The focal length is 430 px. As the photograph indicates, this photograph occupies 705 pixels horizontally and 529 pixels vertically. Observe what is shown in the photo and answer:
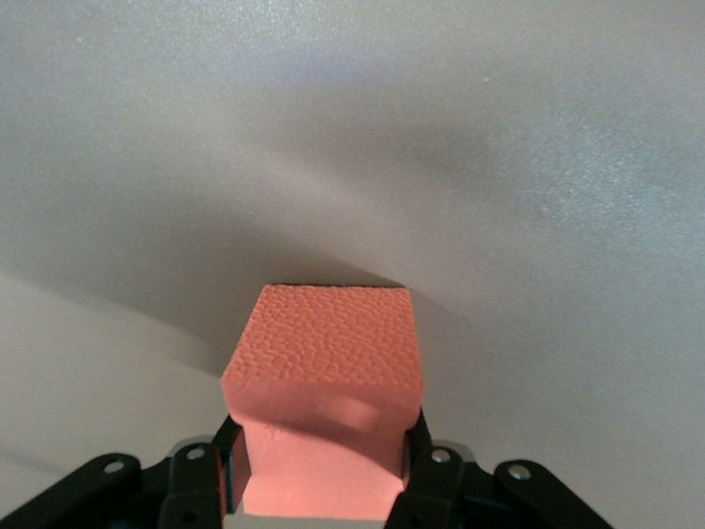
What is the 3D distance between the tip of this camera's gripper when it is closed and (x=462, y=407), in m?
0.074

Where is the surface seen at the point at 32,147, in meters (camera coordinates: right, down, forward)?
(-0.119, -0.045, 0.155)

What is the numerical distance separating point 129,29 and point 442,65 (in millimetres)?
103

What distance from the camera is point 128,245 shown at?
6.77 inches

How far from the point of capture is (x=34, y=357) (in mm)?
199

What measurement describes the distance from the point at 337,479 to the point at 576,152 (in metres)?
0.140

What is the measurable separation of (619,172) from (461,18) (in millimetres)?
79

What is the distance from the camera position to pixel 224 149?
0.154 metres

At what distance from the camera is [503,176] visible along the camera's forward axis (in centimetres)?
15.5

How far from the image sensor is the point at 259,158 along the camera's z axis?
0.155 metres

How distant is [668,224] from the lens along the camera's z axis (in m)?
0.161

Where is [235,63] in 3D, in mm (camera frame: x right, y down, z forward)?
(-40, -68, 141)

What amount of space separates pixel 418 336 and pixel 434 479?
0.087 metres

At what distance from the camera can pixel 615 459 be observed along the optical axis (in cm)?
21.7

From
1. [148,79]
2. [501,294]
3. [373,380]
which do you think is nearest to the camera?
[373,380]

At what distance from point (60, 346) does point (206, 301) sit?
0.253ft

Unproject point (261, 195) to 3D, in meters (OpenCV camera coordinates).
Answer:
(-0.036, -0.028, 0.161)

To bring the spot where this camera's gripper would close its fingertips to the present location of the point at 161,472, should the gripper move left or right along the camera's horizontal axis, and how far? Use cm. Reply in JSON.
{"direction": "left", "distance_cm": 4.2}

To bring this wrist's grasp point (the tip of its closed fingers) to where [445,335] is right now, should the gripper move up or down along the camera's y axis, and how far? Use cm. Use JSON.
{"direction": "up", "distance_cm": 3.3}

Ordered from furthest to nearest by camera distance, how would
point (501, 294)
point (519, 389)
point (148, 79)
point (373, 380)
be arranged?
point (519, 389) > point (501, 294) > point (148, 79) > point (373, 380)

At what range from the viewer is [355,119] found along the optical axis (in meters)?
0.148

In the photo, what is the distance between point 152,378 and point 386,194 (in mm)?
141

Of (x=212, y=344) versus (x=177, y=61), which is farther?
(x=212, y=344)

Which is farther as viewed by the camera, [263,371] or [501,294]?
[501,294]

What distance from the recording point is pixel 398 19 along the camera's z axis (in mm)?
134

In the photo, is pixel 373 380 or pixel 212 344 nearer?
pixel 373 380

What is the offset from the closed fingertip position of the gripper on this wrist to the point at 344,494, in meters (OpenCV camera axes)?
(0.006, 0.013, -0.022)
